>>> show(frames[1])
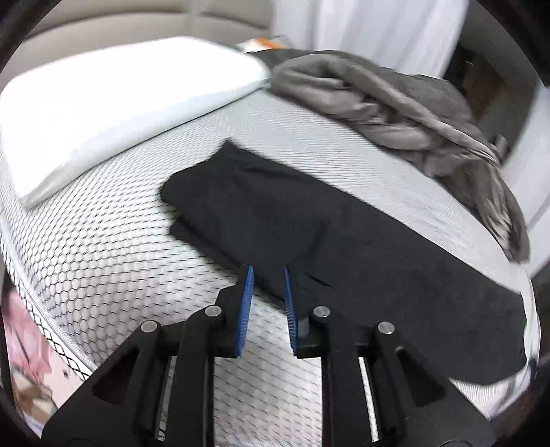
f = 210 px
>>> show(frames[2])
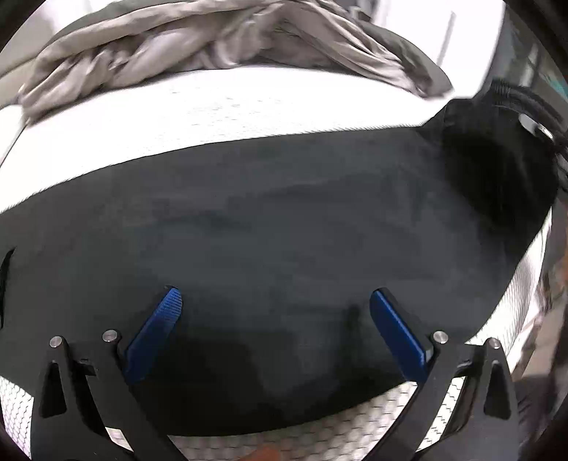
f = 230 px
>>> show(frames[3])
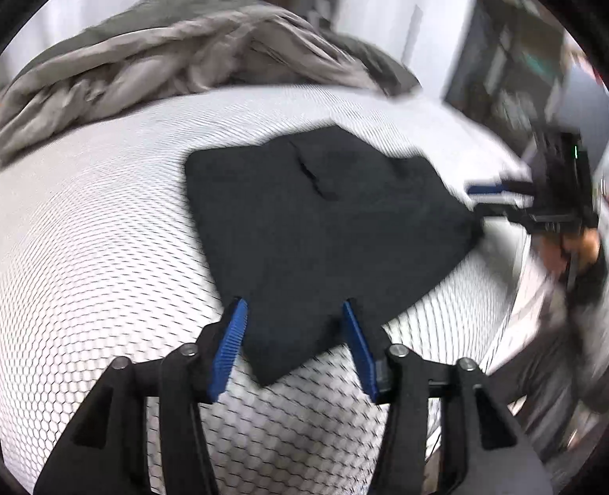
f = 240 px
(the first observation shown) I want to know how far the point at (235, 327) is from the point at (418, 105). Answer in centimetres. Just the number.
69.1
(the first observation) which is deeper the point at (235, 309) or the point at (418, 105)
point at (418, 105)
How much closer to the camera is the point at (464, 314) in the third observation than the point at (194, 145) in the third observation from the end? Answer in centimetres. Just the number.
13.8
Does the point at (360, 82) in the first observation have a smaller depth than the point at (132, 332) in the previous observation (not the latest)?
no
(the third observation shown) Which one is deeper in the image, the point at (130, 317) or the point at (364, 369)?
point at (130, 317)
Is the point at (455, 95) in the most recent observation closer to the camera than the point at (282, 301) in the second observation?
no
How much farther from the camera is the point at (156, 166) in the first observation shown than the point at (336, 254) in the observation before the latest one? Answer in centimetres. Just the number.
8.4
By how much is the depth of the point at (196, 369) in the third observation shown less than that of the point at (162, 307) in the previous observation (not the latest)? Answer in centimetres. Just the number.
2.5
